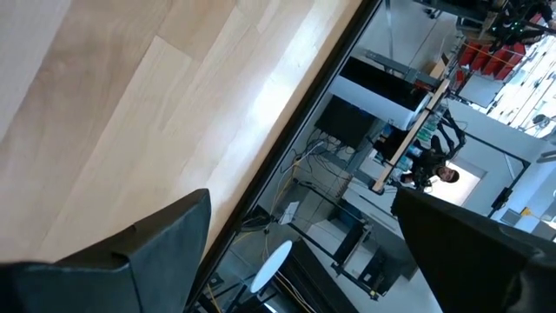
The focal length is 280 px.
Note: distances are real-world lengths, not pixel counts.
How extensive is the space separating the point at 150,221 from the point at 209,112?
0.651ft

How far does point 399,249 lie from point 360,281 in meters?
0.563

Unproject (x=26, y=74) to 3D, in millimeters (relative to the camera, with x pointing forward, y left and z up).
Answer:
(140, 124, 40)

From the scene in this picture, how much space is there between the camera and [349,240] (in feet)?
10.643

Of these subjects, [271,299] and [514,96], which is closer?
[514,96]

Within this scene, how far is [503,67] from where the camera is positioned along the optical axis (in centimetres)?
374.8

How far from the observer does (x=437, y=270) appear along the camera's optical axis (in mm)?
83

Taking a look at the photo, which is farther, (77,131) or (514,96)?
(514,96)

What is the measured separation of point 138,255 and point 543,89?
4.885 meters

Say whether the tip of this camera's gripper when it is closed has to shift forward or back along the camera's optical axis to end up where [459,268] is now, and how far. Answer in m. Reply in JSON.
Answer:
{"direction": "back", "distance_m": 0.034}

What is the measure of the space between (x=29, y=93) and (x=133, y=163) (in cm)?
9.0

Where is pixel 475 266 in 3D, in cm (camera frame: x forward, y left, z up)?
(7.0, -5.0, -2.8)

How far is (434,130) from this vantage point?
3027mm

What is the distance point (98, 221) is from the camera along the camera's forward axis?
227 mm

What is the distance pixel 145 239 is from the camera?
0.221ft

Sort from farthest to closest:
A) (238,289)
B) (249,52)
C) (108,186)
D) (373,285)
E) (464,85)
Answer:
(464,85) > (238,289) > (373,285) > (249,52) > (108,186)

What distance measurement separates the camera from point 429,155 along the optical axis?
300.9 cm

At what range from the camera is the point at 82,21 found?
147 mm

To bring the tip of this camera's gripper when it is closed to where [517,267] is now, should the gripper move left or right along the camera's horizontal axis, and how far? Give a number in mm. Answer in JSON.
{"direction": "right", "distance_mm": 41}

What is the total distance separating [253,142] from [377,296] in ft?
10.697

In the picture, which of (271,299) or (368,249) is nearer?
(368,249)

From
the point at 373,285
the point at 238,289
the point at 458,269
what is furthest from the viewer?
the point at 238,289

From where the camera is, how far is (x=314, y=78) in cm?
40.1

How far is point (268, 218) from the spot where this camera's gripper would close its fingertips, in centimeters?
36.9

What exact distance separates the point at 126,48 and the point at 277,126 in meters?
0.242

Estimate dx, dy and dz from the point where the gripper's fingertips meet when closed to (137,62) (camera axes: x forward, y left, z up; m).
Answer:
(0.073, 0.099, 0.079)

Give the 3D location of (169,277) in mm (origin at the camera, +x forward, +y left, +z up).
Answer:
(75, 28, -32)
